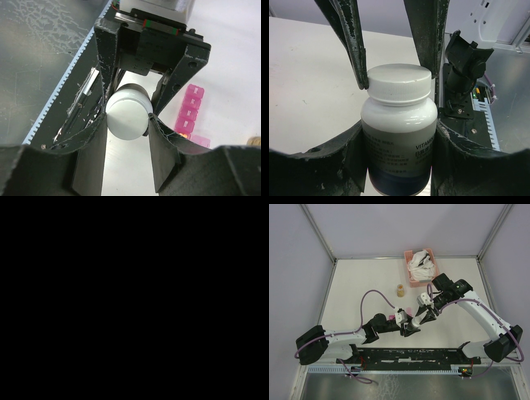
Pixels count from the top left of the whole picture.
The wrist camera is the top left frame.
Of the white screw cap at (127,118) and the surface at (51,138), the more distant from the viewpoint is the surface at (51,138).
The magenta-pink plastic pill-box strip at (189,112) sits 37cm from the camera.
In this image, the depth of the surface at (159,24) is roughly 13cm.
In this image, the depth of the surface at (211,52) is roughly 43cm.
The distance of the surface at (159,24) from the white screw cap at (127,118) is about 8cm.
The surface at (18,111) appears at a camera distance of 39cm.
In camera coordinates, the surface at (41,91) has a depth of 40cm.
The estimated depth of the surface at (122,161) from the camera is 36cm.
